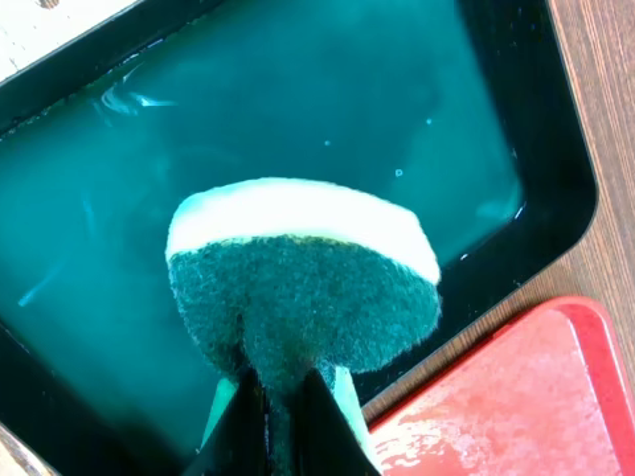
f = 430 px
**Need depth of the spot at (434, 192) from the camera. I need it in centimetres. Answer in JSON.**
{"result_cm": 23.2}

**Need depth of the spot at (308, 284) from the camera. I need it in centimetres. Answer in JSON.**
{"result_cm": 7.7}

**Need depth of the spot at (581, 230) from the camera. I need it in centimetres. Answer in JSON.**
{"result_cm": 22.2}

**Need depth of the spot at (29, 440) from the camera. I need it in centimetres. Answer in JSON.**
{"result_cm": 15.0}

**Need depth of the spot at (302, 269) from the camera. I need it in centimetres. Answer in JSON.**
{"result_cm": 7.5}

